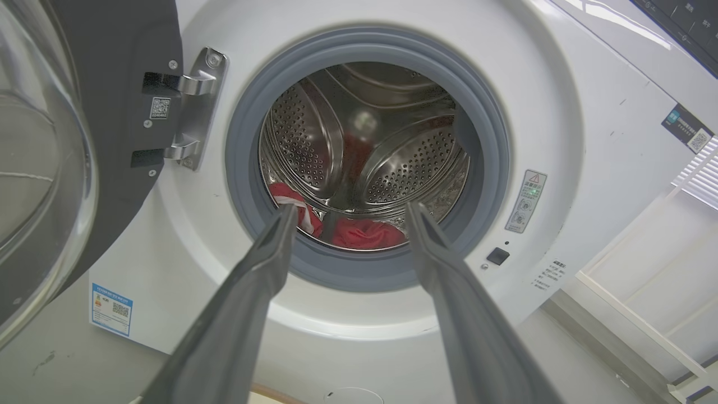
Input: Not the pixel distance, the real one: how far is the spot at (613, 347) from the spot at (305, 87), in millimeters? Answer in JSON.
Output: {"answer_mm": 1841}
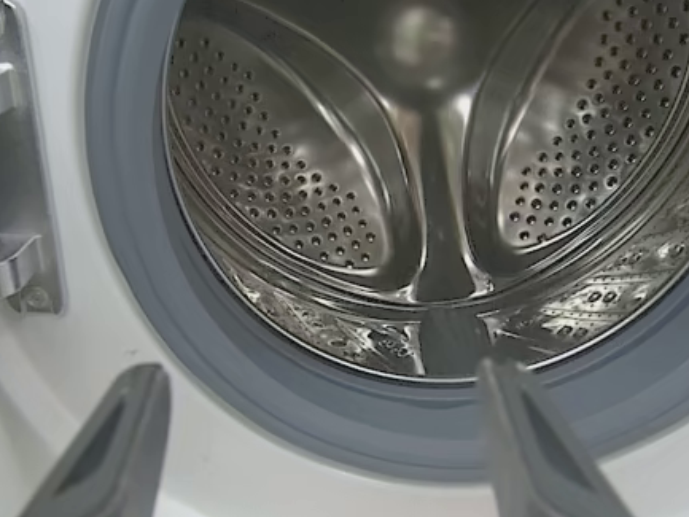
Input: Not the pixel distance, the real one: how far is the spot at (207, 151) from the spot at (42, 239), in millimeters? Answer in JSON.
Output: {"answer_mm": 412}
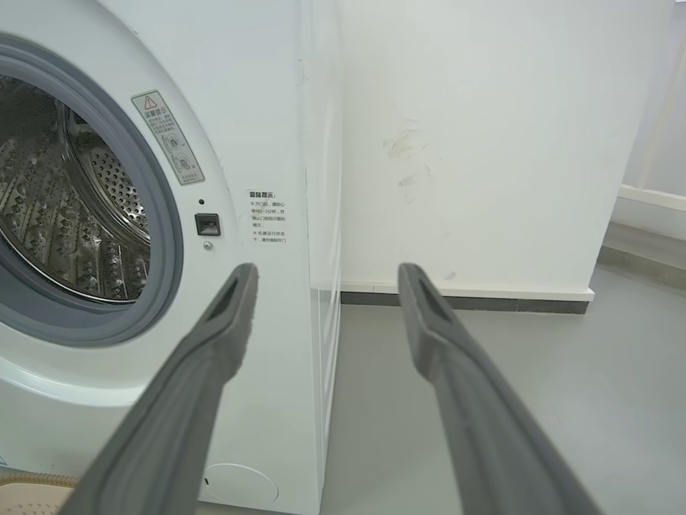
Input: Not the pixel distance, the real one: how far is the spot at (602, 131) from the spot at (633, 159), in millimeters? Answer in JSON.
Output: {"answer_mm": 699}
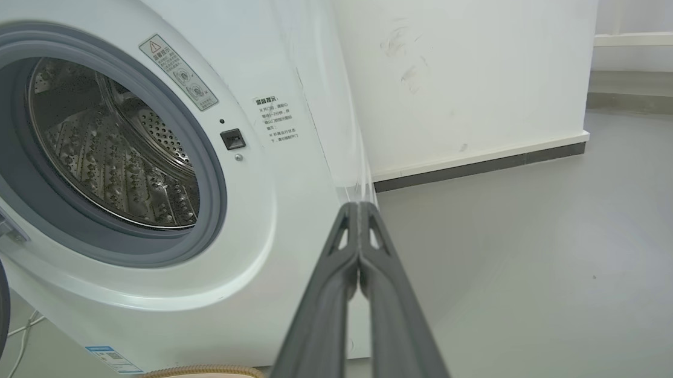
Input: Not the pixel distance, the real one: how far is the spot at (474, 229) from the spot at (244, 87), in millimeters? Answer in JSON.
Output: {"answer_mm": 700}
